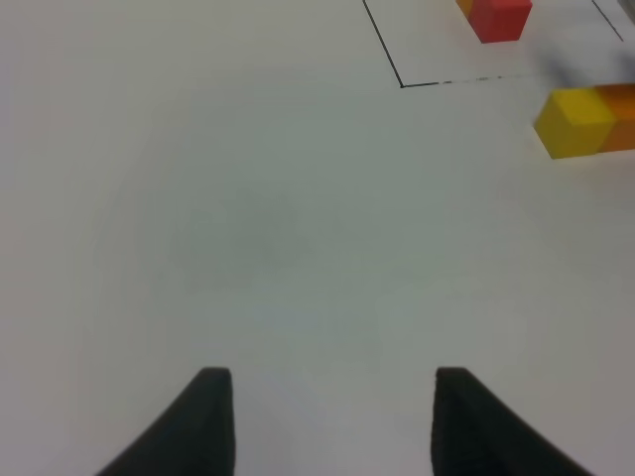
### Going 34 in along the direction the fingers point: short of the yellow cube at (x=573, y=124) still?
Nope

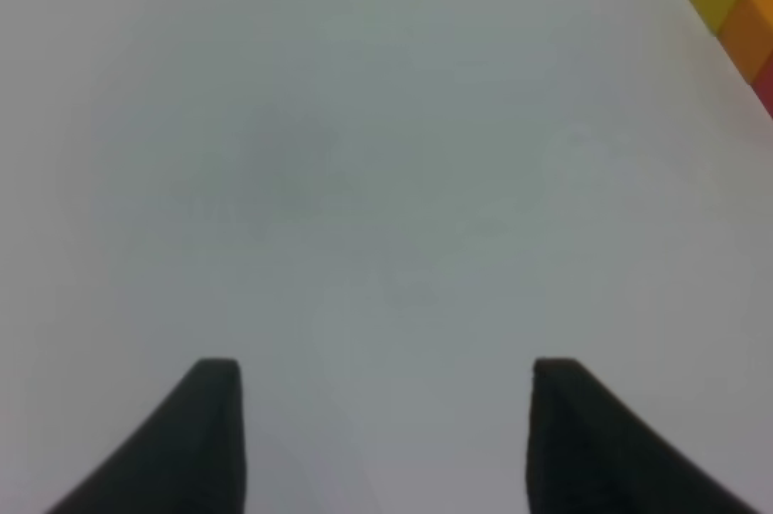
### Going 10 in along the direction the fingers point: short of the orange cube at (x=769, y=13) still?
Yep

